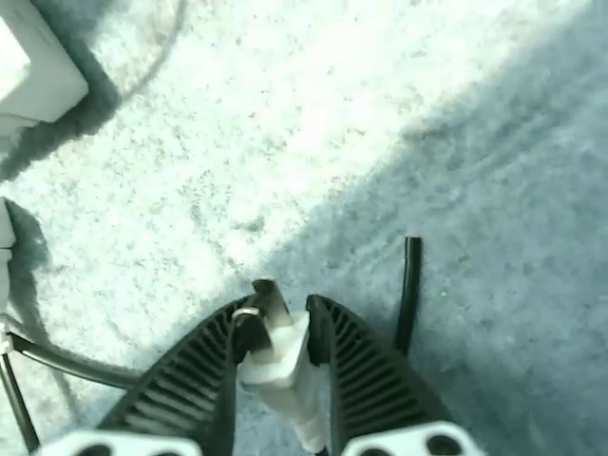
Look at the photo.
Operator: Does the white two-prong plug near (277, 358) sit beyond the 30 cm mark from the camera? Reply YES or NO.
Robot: NO.
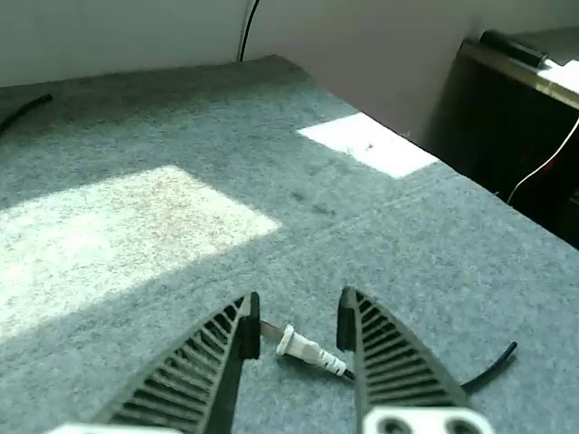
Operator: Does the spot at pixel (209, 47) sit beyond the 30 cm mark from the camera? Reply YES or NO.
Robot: YES.
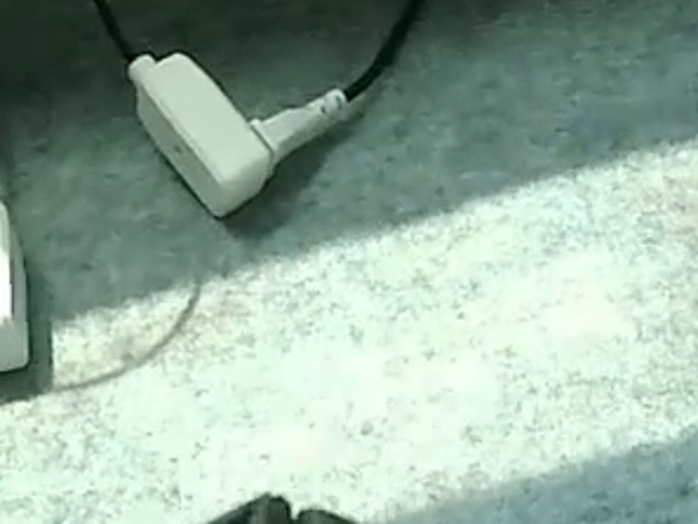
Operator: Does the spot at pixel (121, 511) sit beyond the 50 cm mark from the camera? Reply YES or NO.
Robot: NO.
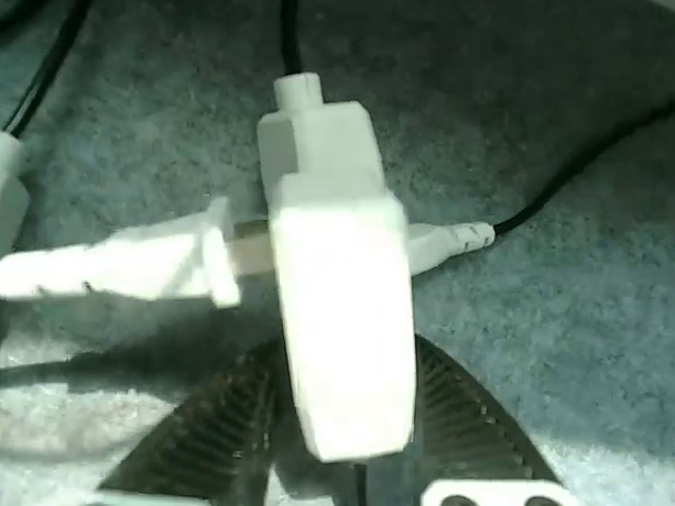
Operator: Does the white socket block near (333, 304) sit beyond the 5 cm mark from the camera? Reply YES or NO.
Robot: YES.
